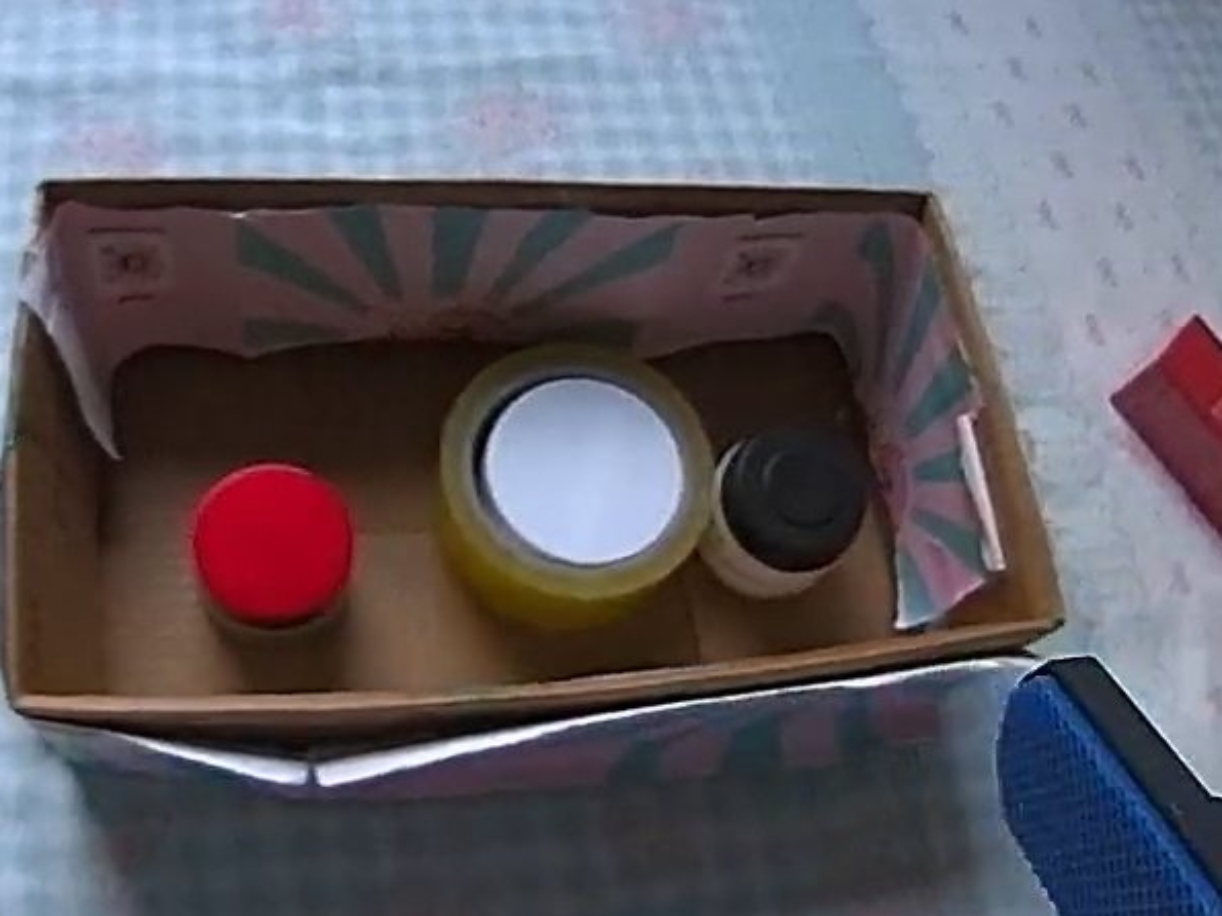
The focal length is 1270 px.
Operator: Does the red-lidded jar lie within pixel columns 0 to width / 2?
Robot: Yes.
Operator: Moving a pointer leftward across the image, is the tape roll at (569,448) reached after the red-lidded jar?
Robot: No.
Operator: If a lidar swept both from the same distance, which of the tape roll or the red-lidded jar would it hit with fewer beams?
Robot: The red-lidded jar.
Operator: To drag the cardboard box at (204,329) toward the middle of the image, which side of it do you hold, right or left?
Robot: Right.
